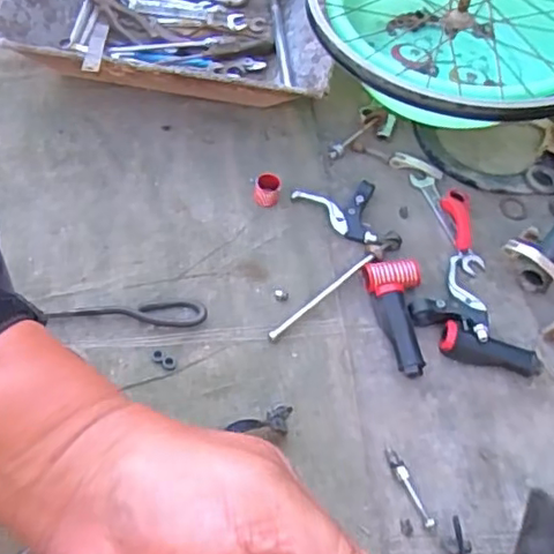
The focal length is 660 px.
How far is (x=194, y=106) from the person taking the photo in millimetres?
928

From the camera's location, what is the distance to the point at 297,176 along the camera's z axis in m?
0.894

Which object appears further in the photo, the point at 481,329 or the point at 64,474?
the point at 481,329

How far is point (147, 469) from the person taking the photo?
0.234 metres

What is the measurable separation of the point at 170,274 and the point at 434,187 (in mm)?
364

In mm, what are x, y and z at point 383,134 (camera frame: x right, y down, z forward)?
(145, -197, 916)

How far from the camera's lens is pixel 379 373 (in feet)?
2.623

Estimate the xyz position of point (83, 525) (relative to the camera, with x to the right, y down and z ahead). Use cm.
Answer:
(-6.8, 8.5, 23.8)

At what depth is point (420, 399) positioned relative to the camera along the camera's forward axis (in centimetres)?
78.7

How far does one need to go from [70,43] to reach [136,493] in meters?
0.861

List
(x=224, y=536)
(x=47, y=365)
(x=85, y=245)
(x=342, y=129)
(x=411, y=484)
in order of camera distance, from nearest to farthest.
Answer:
(x=224, y=536) → (x=47, y=365) → (x=411, y=484) → (x=85, y=245) → (x=342, y=129)

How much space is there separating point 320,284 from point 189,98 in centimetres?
33.2

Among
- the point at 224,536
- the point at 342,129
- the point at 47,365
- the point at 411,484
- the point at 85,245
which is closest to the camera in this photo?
the point at 224,536

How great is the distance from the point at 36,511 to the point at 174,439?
0.186ft

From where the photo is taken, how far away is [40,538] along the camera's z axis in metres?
0.245

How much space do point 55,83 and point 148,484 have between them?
84.2 cm

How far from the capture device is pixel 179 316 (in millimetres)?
797

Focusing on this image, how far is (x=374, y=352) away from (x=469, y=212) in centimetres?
22.6

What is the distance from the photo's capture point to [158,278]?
822mm

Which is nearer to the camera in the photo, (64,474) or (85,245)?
(64,474)

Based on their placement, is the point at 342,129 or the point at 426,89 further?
the point at 342,129

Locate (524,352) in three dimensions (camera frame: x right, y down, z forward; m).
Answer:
(0.264, 0.075, 0.794)

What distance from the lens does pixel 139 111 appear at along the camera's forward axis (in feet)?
3.014
